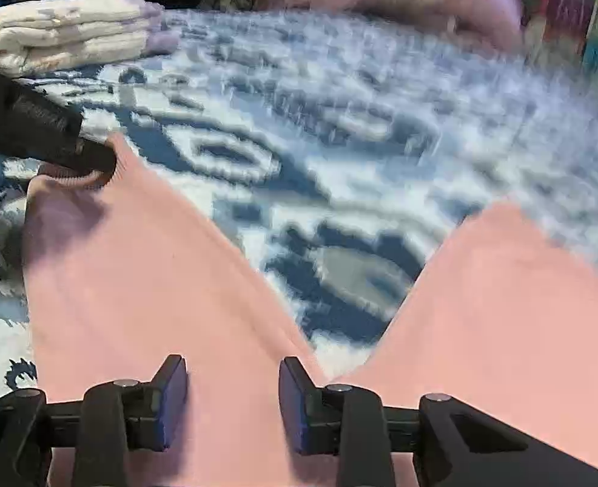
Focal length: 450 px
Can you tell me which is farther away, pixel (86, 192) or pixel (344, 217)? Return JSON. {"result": "pixel (344, 217)"}
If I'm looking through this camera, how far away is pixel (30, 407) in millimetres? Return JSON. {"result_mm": 75}
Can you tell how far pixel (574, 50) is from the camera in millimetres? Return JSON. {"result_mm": 1332}
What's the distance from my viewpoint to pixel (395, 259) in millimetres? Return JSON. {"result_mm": 253}
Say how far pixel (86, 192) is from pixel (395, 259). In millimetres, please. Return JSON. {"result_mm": 179}
